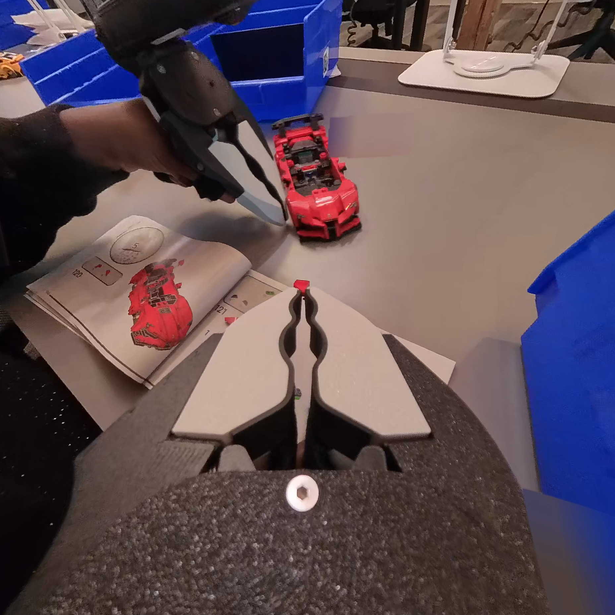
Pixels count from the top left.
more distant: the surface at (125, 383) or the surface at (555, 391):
the surface at (125, 383)
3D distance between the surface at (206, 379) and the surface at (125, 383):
0.168 m
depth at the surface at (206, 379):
0.077 m
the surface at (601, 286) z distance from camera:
0.115 m
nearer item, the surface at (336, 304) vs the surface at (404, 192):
the surface at (336, 304)
